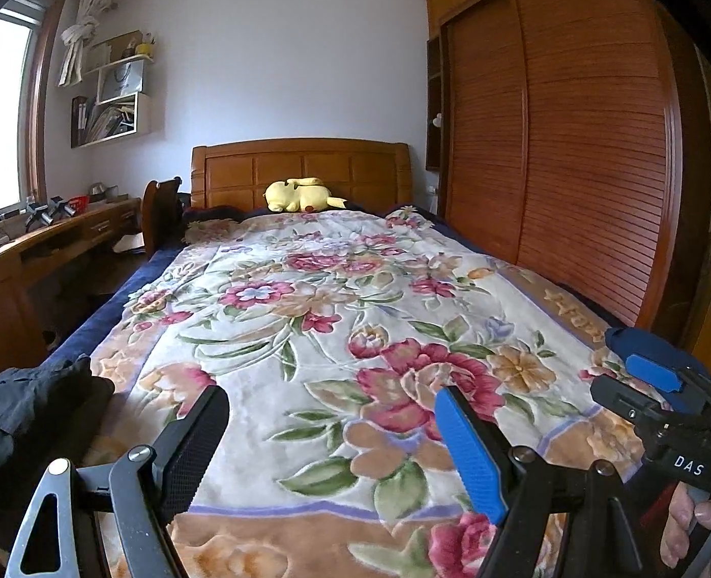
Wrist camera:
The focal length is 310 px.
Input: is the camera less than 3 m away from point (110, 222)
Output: yep
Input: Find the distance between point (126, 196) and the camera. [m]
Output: 1.653 m or so.
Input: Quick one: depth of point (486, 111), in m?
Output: Around 1.242 m.
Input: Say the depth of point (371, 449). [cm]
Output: Looks like 37.3 cm.
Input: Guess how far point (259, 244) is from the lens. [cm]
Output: Depth: 133.7 cm.
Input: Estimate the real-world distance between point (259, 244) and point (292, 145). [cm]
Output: The distance is about 84.4 cm.
